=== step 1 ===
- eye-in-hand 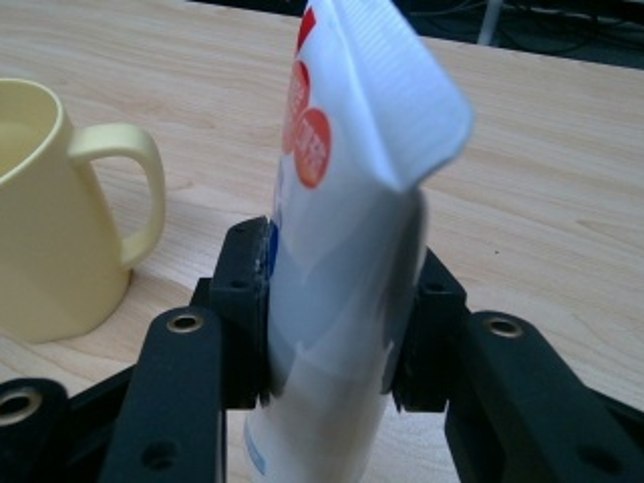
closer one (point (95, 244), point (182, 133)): point (95, 244)
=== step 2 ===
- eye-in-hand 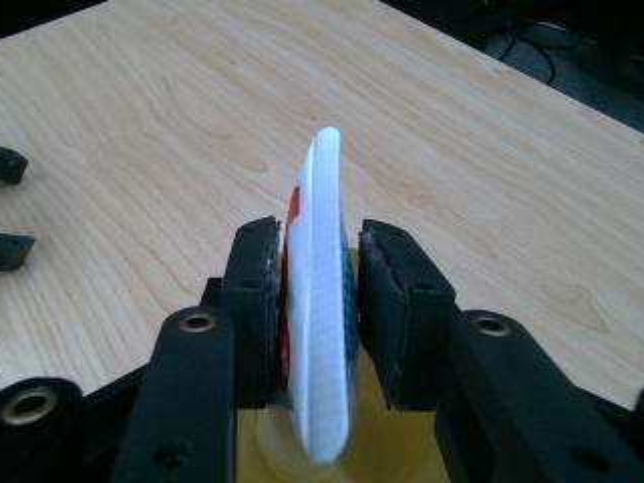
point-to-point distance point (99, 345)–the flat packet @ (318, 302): 194 millimeters
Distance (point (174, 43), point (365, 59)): 172 millimeters
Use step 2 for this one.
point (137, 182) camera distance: 286 millimeters
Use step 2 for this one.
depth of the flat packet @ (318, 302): 72 millimeters
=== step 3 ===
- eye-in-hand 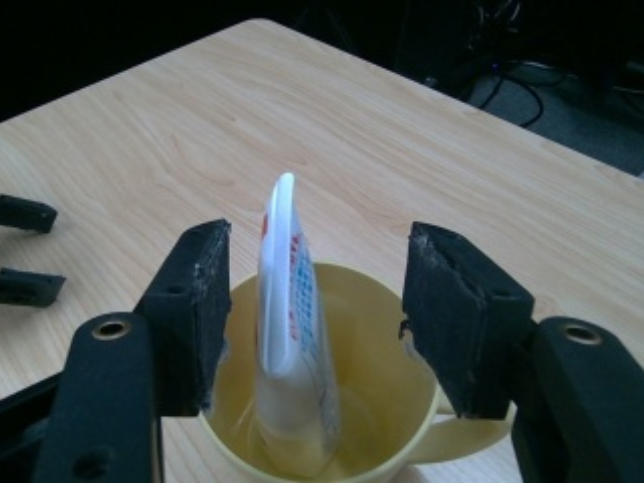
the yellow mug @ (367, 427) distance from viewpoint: 224 millimeters
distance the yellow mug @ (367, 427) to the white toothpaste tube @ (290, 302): 139 millimeters
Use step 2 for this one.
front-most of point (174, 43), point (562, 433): point (562, 433)
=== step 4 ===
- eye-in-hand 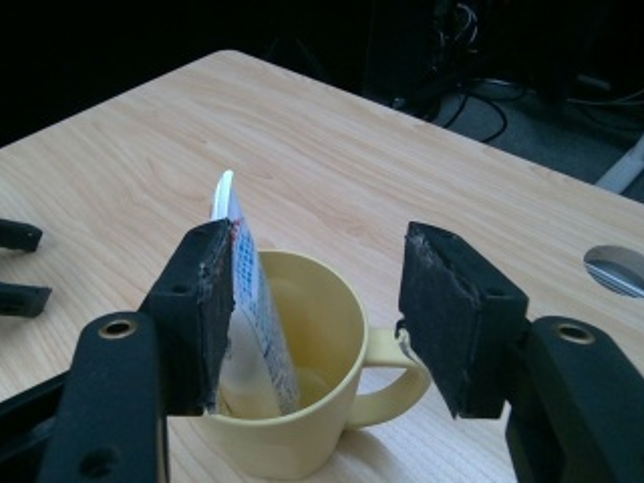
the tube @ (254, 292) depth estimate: 153 millimeters
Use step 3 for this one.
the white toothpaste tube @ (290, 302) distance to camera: 114 millimeters
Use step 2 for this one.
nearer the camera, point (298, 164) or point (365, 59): point (298, 164)
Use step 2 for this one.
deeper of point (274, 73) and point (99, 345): point (274, 73)
